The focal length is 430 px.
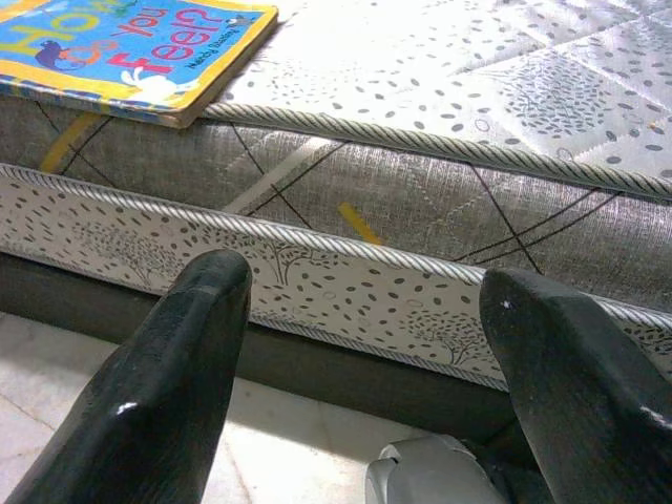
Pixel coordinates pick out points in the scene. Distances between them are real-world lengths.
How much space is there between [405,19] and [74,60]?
0.794ft

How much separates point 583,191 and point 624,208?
2.1 cm

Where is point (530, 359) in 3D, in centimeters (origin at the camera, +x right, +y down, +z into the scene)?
(3.5, 1.9, 7.8)

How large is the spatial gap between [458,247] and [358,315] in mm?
113

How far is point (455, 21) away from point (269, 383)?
0.454 m

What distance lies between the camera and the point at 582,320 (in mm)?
69

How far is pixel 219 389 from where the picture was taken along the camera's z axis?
0.076 metres

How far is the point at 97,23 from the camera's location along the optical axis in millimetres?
310

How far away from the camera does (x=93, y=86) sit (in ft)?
0.841

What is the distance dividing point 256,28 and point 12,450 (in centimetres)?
58.0

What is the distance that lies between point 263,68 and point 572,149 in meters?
0.203

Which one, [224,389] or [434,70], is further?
[434,70]

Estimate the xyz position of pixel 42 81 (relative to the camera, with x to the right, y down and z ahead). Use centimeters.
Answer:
(-18.3, -10.6, 25.9)

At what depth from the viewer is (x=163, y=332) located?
0.212ft

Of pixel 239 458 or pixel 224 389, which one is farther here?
pixel 239 458

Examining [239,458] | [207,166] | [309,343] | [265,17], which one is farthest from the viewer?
[239,458]

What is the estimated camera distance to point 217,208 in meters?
0.289

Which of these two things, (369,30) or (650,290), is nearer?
(650,290)

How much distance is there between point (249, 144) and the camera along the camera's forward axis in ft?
0.850

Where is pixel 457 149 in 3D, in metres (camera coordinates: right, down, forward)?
(0.063, -0.057, 0.230)

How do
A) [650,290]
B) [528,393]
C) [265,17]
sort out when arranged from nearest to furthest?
[528,393], [650,290], [265,17]

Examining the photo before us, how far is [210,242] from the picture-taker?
1.046 feet

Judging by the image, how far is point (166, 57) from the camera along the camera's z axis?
0.283m
